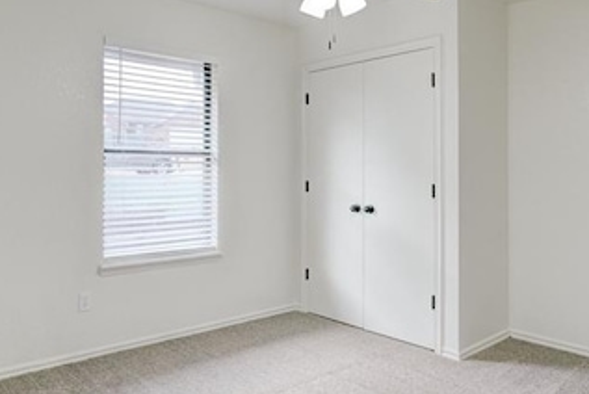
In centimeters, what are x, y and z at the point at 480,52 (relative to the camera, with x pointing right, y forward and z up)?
(130, 375, 101)

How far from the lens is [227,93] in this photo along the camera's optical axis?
13.9ft

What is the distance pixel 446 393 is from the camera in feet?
10.2

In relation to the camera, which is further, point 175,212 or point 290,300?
point 290,300

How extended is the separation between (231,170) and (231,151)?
5.8 inches

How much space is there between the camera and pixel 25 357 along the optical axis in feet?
11.0

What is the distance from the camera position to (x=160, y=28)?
3.84 m

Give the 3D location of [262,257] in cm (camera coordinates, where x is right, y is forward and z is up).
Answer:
(-27, 458, -50)

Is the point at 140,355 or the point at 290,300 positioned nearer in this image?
the point at 140,355

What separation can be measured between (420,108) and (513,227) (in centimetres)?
117

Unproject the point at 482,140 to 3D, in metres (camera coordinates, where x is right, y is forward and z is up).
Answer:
(1.32, 3.80, 0.40)

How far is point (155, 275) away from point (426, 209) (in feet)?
6.53

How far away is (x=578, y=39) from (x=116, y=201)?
335 cm

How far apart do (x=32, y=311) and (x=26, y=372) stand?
1.19 feet

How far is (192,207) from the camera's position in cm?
413

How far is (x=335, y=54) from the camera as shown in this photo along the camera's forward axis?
437 cm

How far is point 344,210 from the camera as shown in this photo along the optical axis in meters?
4.40

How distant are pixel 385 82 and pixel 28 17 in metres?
2.44

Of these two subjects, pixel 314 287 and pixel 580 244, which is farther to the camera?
pixel 314 287

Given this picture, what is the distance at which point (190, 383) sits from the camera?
321 cm

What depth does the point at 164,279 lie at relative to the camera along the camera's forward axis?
3.97 m
